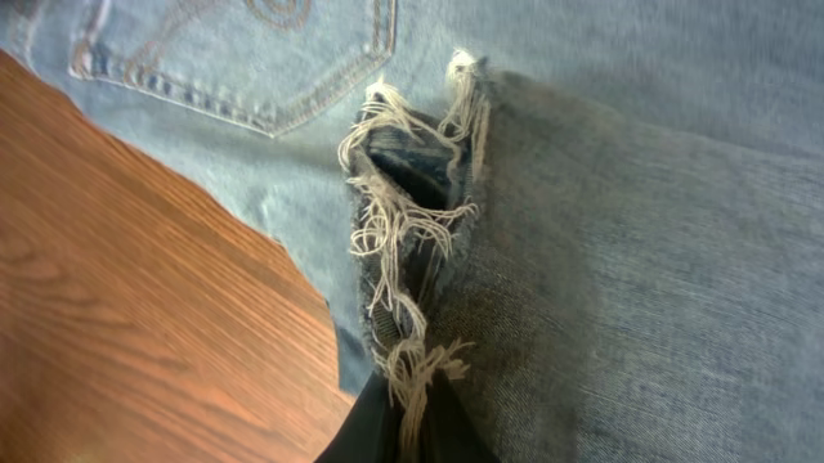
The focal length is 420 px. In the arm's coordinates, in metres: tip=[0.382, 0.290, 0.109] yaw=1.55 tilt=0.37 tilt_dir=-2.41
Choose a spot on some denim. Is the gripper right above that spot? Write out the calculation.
Denim: at (599, 282)
Where the gripper would land: (453, 295)
Gap right in the picture ≈ 0.051 m
Gap up in the picture ≈ 0.007 m
Picture right, in the arm's axes = (cos(yaw), sin(yaw)) = (cos(1.55), sin(1.55)) = (0.021, 1.000)
Picture up, in the arm's axes = (-sin(yaw), cos(yaw)) = (-1.000, 0.021)
Move = gap right · picture right + gap up · picture up = 0.051 · (0.021, 1.000) + 0.007 · (-1.000, 0.021) = (-0.006, 0.051) m
Goal = tip + move = (0.382, 0.290) + (-0.006, 0.051) = (0.376, 0.341) m
Length of the move = √((-0.006)² + 0.051²) = 0.051 m
Lined up (within 0.02 m)? 0.051 ≥ 0.02, so no
